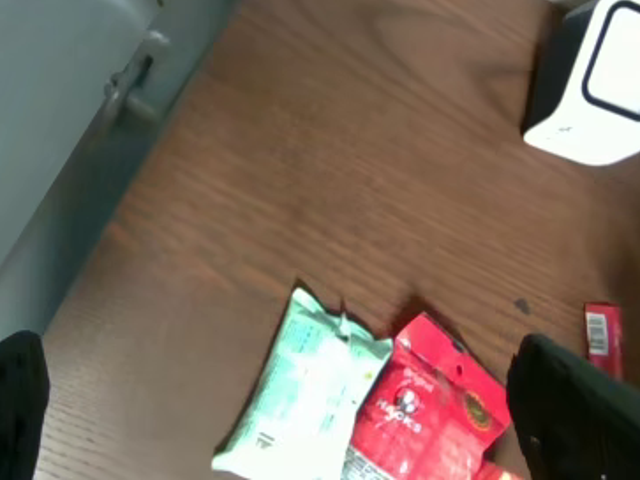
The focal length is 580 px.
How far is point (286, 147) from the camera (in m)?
0.447
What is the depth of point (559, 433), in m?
0.081
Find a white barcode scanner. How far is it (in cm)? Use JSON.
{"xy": [609, 66], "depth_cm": 44.4}
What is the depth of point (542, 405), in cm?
8.5
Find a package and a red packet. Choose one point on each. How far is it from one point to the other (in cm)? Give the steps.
Package: at (288, 445), depth ≈ 38.0 cm
Red packet: at (600, 313), depth ≈ 48.3 cm
Gap in the image plane ≈ 27.5 cm
Depth gap = 48.3 − 38.0 = 10.3 cm
Distance = √(gap in the image plane² + depth gap²) = √(27.5² + 10.3²) = 29.4 cm
